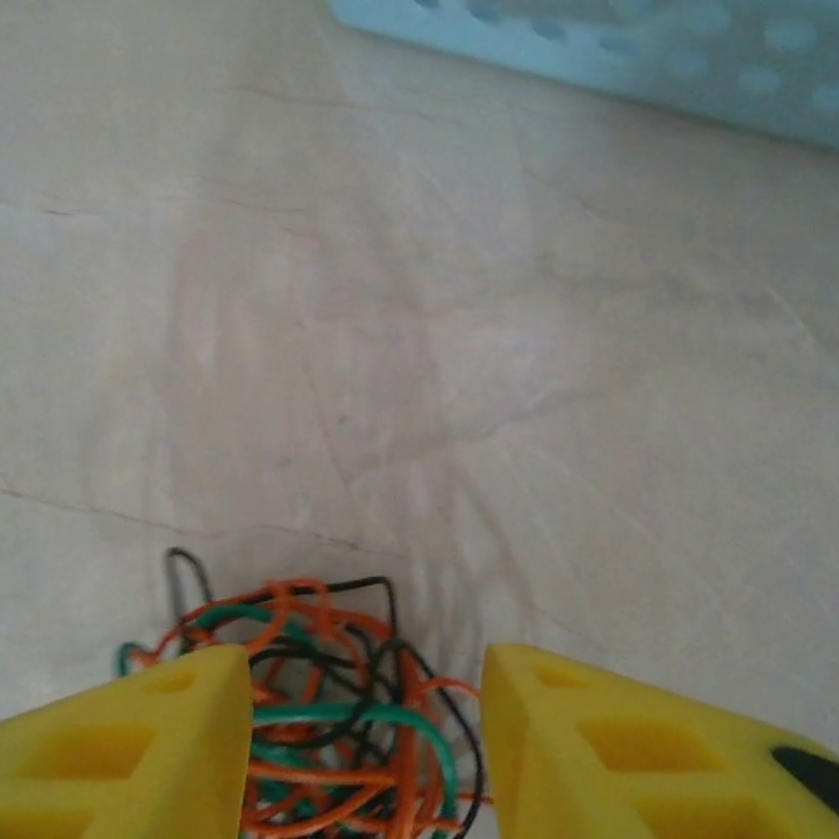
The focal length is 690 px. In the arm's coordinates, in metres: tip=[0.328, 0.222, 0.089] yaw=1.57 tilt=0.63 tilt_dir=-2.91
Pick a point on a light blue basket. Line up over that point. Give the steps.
Light blue basket: at (818, 70)
Going straight down, the gripper lands at: (414, 614)
Error right in the image ~ 0.082 m
Error up in the image ~ 0.104 m
Image right, in the arm's axes = (cos(yaw), sin(yaw)) = (cos(1.57), sin(1.57)) = (0.001, 1.000)
Image up, in the arm's axes = (-sin(yaw), cos(yaw)) = (-1.000, 0.001)
Move = error right * image right + error up * image up = 0.082 * (0.001, 1.000) + 0.104 * (-1.000, 0.001) = (-0.104, 0.082) m
Goal = tip + move = (0.328, 0.222) + (-0.104, 0.082) = (0.224, 0.304) m
Distance to move = sqrt((-0.104)**2 + 0.082**2) = 0.132 m
Already lined up (within 0.02 m)? 0.132 >= 0.02, so no
